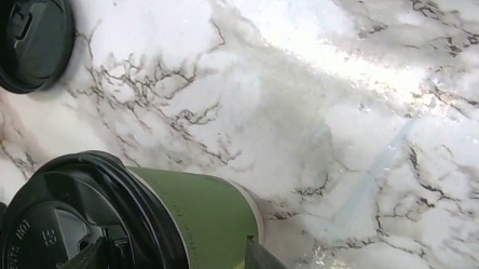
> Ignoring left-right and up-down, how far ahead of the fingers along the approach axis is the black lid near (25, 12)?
That'd be 240 mm.
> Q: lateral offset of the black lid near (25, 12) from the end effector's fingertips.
Best guess: 122 mm to the left.
